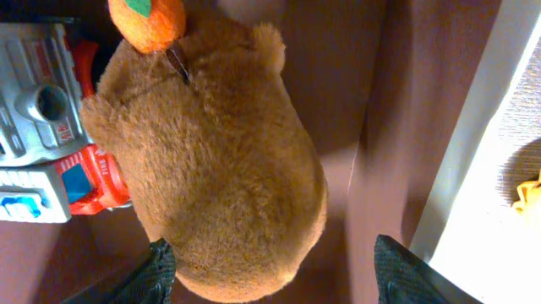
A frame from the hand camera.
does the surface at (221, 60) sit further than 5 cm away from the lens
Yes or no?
yes

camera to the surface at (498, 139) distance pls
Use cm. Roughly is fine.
16

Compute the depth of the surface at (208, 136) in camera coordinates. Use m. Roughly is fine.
0.09

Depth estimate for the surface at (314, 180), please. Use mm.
100

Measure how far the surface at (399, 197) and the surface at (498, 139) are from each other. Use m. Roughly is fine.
0.10

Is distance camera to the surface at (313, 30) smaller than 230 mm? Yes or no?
yes

